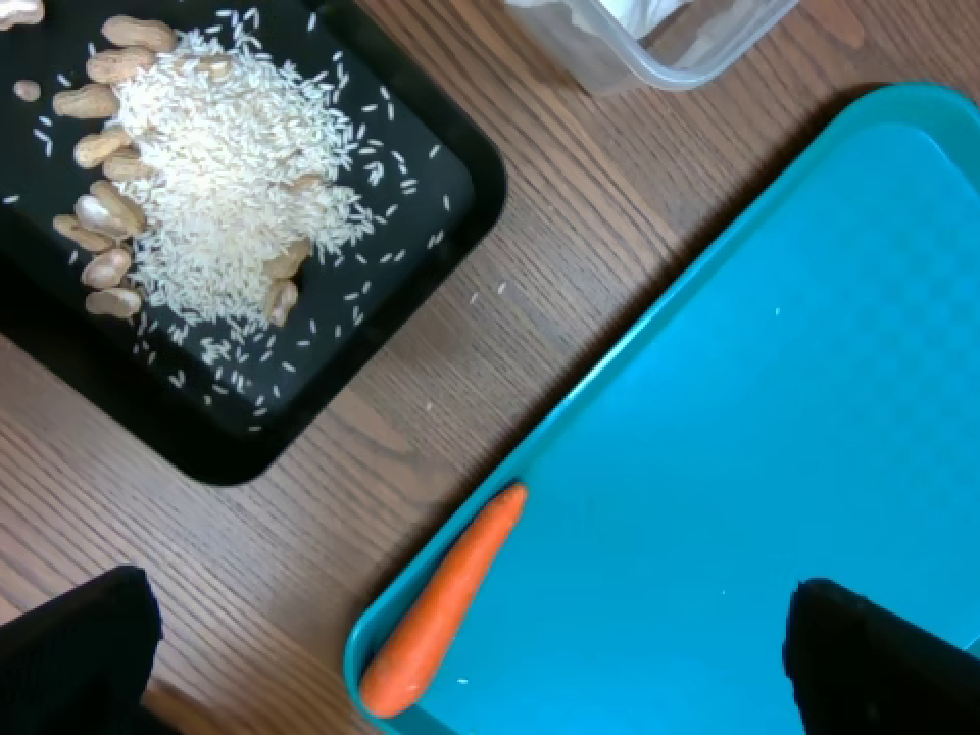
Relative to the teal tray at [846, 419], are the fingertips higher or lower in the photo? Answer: lower
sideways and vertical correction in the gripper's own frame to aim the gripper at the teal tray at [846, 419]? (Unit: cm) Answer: 19.3 right, 10.1 down
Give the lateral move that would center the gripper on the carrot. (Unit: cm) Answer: 3.3 left
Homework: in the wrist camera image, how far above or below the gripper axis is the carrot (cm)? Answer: 19.9 down
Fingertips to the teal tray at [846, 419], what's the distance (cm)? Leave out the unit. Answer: 31.2
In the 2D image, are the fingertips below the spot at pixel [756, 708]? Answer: no
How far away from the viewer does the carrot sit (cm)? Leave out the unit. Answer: 32.2
